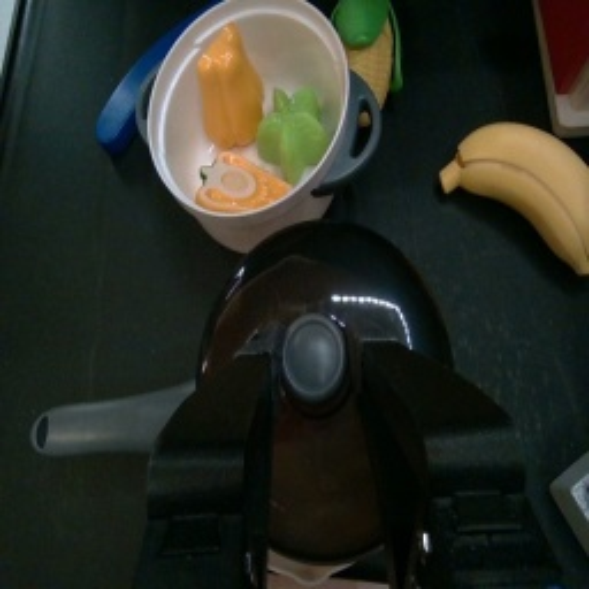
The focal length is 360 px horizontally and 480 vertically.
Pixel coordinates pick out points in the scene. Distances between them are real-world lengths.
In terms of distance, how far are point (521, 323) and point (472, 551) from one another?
0.608 feet

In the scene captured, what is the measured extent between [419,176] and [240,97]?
0.438 ft

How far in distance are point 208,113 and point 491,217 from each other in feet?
0.67

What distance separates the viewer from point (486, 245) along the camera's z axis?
0.764ft

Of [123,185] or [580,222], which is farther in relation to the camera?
[123,185]

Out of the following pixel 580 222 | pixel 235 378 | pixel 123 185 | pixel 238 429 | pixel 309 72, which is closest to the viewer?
pixel 238 429

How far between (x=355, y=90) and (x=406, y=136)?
0.195 feet

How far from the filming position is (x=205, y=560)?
66 millimetres

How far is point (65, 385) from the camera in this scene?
10.15 inches

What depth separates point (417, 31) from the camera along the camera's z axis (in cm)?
29.2

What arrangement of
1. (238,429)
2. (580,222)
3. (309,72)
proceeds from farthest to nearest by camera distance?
(309,72) → (580,222) → (238,429)

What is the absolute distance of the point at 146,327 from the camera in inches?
10.25

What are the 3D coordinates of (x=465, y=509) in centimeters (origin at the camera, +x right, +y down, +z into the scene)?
(3.4, 3.1, 7.0)

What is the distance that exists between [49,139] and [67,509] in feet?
0.81

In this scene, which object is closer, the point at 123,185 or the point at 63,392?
the point at 63,392

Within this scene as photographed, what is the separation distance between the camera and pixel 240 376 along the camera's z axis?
0.10 meters

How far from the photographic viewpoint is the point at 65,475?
24.0 centimetres

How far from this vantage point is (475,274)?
0.23 m

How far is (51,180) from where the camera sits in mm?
317

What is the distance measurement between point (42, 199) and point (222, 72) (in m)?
0.19

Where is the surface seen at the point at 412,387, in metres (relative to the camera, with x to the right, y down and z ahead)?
(0.029, 0.017, 0.088)

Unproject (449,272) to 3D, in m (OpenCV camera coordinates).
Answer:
(0.100, -0.011, 0.231)

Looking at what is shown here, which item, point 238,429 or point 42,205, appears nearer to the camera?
point 238,429
